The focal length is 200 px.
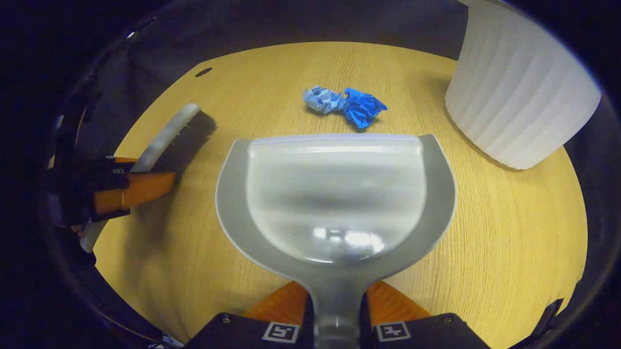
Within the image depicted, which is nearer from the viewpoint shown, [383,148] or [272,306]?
[272,306]

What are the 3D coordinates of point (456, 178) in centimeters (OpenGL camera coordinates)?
(15.0, -0.1, -16.1)

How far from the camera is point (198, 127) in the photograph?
0.25 meters

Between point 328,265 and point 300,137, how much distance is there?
13.5 cm

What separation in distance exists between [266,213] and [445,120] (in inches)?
9.88

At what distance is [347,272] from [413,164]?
12.2cm

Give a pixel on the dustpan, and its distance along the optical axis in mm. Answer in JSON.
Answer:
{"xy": [336, 193], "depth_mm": 166}

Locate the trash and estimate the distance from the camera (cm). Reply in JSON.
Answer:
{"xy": [346, 105], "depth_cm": 20.4}

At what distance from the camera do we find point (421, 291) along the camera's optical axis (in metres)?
0.11

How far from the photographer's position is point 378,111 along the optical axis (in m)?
0.20

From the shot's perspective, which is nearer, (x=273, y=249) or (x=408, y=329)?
(x=408, y=329)

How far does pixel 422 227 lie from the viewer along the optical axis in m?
0.13

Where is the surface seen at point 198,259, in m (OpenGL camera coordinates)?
(-0.117, -0.092, -0.155)

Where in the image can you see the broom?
(169, 132)

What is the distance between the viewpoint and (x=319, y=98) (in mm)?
208

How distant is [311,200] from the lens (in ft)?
0.55

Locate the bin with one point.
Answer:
[516,96]

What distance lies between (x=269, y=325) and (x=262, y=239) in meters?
0.09

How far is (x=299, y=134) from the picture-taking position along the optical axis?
0.21 meters

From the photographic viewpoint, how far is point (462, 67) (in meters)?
0.14
